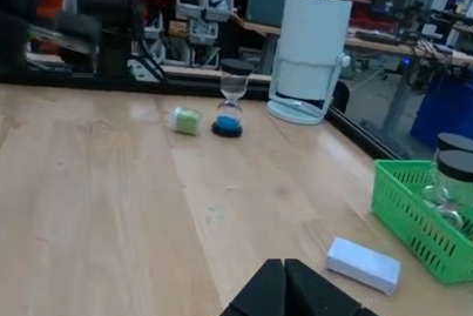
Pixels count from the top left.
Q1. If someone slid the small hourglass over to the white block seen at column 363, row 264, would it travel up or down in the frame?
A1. down

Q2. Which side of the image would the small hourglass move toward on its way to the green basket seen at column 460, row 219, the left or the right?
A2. right

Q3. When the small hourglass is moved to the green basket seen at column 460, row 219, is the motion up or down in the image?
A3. down

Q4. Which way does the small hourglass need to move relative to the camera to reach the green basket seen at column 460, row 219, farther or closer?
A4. closer

